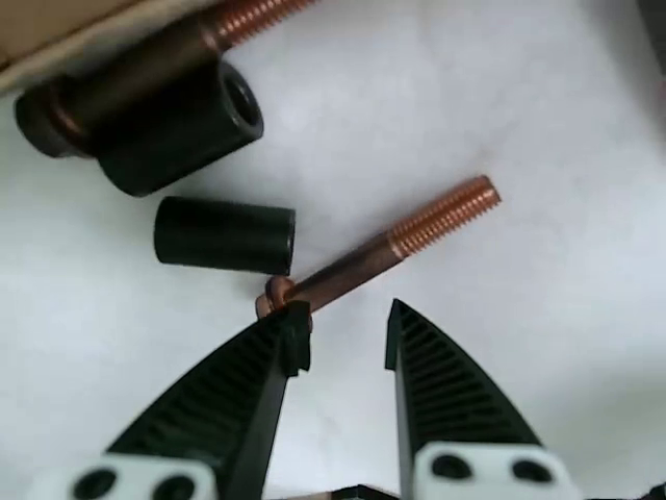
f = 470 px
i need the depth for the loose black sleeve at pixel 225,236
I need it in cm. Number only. 12.2
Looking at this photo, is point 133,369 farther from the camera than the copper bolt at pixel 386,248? Yes
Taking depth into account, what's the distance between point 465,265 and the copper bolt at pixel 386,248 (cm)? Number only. 2.9
